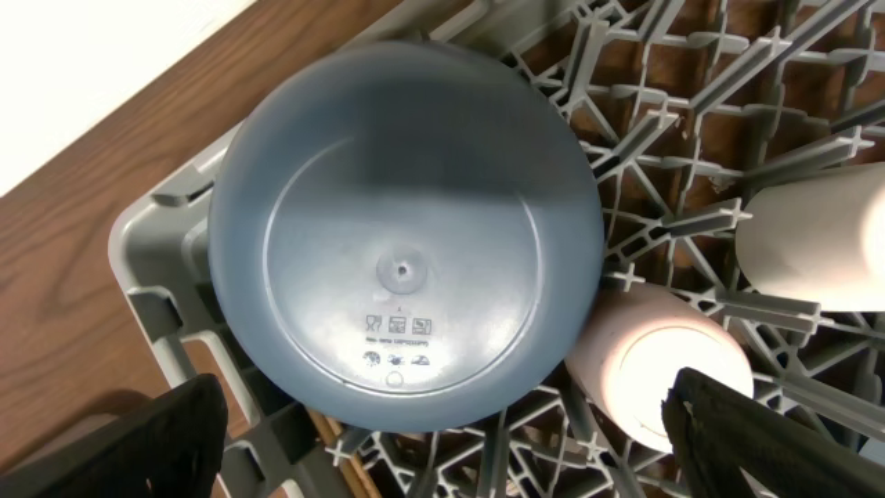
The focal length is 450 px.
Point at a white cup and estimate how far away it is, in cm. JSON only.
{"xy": [650, 336], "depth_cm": 17.9}
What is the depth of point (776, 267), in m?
0.22
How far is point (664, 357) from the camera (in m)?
0.18
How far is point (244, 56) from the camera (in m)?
0.34
